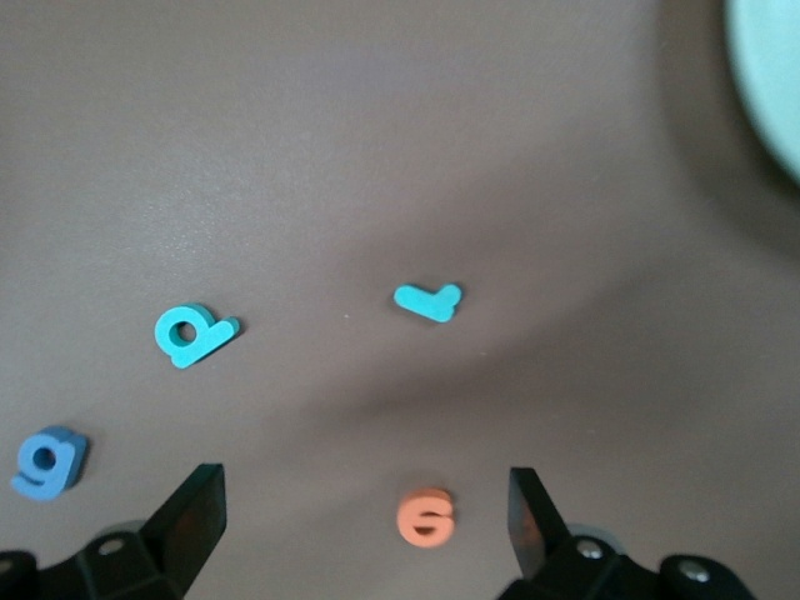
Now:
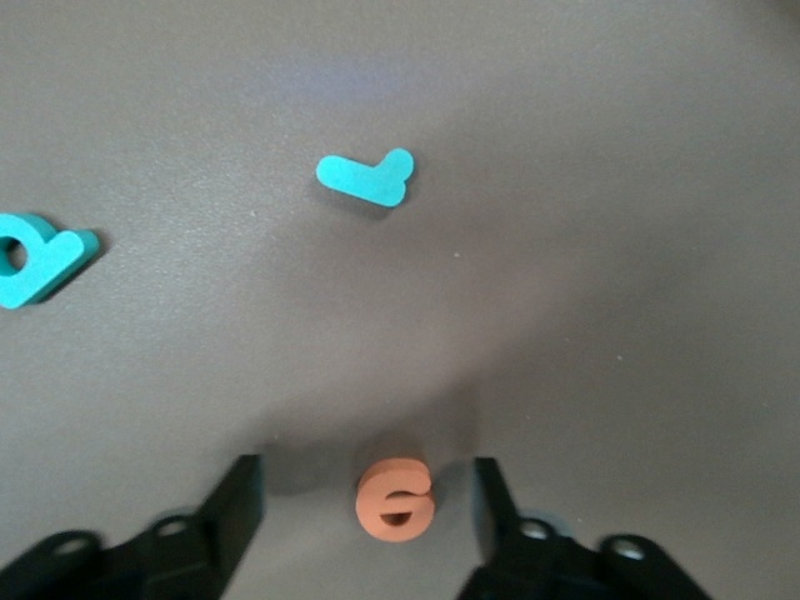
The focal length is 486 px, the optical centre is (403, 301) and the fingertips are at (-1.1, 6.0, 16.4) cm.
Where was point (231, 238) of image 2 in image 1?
[329, 332]
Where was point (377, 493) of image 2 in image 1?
[412, 512]
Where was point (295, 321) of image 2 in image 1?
[366, 390]
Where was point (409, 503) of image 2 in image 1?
[436, 520]
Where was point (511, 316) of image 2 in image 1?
[517, 397]
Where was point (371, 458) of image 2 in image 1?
[409, 487]
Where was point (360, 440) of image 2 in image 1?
[402, 474]
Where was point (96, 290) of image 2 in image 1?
[235, 358]
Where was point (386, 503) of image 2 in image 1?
[419, 519]
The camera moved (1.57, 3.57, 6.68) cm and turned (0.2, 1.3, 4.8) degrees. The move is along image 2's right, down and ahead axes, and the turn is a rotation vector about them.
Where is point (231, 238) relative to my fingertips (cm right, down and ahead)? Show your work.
Match in image 1: (329, 332)
Lens distortion: small
With the camera's turn undone = (329, 332) rotated by (-0.2, -1.3, -4.8) degrees = (321, 340)
Parallax in y = 340 - 238 = 102 px
Pixels from centre = 340 - 301 = 39 px
Depth = (focal length * move down - pixels from centre * move ahead) / parallax = (486 * 3.57 - 39 * 6.68) / 102 = (1735.02 - 260.52) / 102 = 1474.5 / 102 = 14.5 cm
Right of the camera = (x - centre x) * depth / focal length = (231 - 403) * 14.5 / 486 = -5.1 cm
Down from the camera = (y - centre y) * depth / focal length = (238 - 301) * 14.5 / 486 = -1.9 cm
From the fingertips = (right, down, depth) - fingertips = (-5.1, -1.9, 14.5) - (-1.1, 6.0, 16.4) = (-4.0, -7.9, -1.9) cm
Between the fingers? no
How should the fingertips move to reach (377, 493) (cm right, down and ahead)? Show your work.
Match in image 1: (412, 512)
Lens distortion: small
With the camera's turn undone = (412, 512) rotated by (-0.2, -1.3, -4.8) degrees = (419, 513)
Parallax in x = 419 - 377 = 42 px
Pixels from centre = 419 - 403 = 16 px
Depth = (focal length * move right - pixels from centre * move ahead) / parallax = (486 * 1.57 - 16 * 6.68) / 42 = (763.02 - 106.88) / 42 = 656.14 / 42 = 15.6 cm
Right of the camera = (x - centre x) * depth / focal length = (377 - 403) * 15.6 / 486 = -0.8 cm
Down from the camera = (y - centre y) * depth / focal length = (493 - 301) * 15.6 / 486 = 6.2 cm
From the fingertips = (right, down, depth) - fingertips = (-0.8, 6.2, 15.6) - (-1.1, 6.0, 16.4) = (0.3, 0.2, -0.8) cm
Between the fingers? yes
